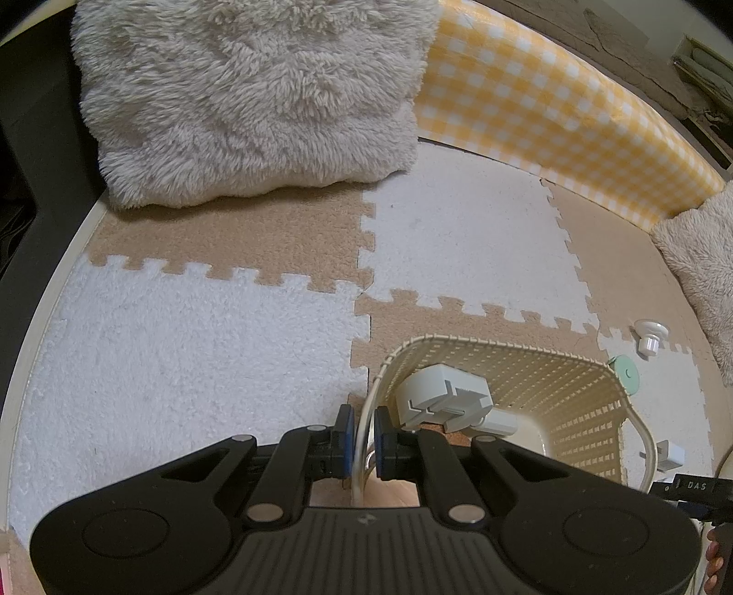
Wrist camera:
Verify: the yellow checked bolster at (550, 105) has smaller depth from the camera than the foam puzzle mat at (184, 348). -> No
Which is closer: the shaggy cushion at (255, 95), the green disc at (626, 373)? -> The shaggy cushion
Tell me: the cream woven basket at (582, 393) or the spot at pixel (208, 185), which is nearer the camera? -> The cream woven basket at (582, 393)
